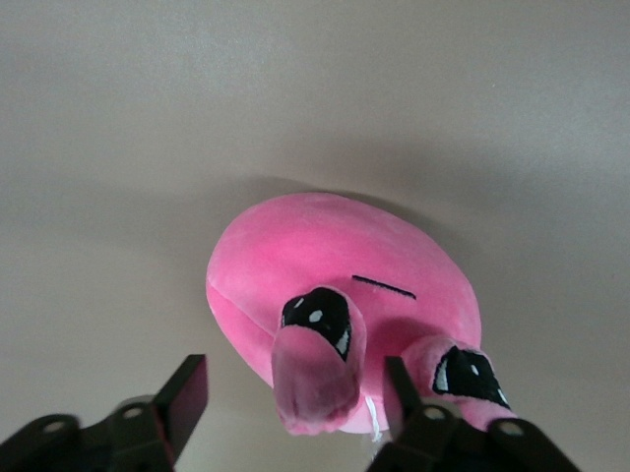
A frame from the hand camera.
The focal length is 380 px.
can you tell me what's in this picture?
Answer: a pink plush toy with black and white eyes on stalks is lying on a plain greyish surface, with two black gripper fingers reaching in from the bottom.
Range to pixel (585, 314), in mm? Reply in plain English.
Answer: Maybe 344 millimetres.
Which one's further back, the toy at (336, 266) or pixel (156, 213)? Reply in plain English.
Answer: That's pixel (156, 213).
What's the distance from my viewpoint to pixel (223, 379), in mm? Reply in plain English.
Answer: Estimated at 377 millimetres.
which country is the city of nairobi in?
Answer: kenya
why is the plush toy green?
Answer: it's actually pink, not green.
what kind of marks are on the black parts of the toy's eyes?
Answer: small white patches
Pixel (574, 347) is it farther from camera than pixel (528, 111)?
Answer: yes
